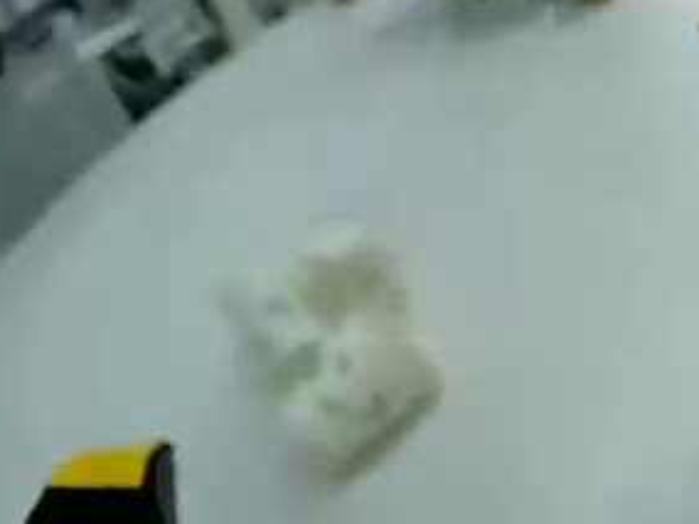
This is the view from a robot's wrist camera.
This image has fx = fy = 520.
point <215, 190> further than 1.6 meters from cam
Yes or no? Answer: No.
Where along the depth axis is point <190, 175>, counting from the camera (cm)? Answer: Approximately 70.6 centimeters.
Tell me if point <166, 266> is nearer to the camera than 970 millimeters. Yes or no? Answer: Yes.
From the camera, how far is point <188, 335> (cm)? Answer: Approximately 46.4 centimeters.
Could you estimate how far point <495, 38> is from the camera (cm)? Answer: Approximately 68.5 centimeters.
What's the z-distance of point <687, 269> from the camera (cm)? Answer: Approximately 30.9 centimeters.
